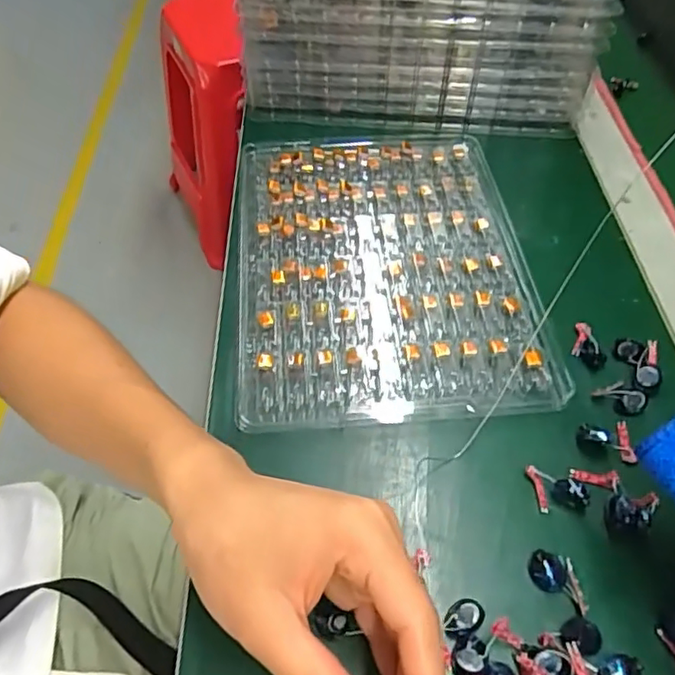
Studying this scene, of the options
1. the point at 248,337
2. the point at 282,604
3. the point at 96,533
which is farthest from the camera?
the point at 96,533

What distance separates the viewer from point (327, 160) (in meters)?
0.474

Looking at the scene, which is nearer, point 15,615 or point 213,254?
point 15,615

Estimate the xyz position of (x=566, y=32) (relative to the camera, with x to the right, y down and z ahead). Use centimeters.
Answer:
(18.0, -24.0, 46.0)

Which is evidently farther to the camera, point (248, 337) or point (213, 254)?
point (213, 254)

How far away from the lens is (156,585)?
0.456 meters

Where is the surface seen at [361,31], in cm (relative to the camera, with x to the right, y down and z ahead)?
(1.9, -24.6, 47.1)

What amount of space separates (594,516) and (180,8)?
128.7 centimetres

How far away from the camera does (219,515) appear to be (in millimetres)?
241

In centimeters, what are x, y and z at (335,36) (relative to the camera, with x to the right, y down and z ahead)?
(-0.2, -24.5, 47.9)

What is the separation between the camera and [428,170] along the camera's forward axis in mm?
473

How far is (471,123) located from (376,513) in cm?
40.7

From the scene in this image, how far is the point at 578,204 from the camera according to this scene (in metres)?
0.452

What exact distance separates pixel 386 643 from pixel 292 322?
0.195 m

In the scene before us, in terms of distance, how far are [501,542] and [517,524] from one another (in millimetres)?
14

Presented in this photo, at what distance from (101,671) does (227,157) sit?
1.061 meters

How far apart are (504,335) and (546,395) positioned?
0.047 meters

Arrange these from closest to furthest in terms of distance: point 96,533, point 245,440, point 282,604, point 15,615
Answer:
point 282,604 < point 245,440 < point 15,615 < point 96,533

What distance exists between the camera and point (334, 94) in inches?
20.35

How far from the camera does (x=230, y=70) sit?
114.0 centimetres

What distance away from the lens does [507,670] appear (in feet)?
0.872

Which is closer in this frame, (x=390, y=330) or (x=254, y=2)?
(x=390, y=330)

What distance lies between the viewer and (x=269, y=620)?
0.227 m
